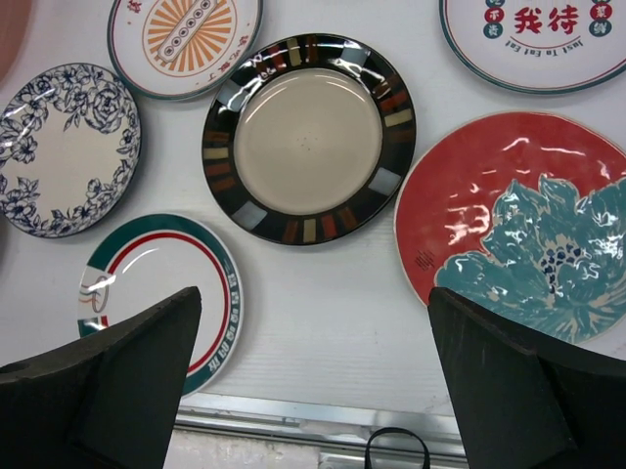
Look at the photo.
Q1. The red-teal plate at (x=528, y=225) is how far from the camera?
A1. 343 mm

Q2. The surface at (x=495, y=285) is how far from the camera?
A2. 342 mm

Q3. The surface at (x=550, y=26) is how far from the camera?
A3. 365 mm

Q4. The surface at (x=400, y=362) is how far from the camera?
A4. 359 mm

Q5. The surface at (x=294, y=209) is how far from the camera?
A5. 394 mm

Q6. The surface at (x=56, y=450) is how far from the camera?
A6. 68 mm

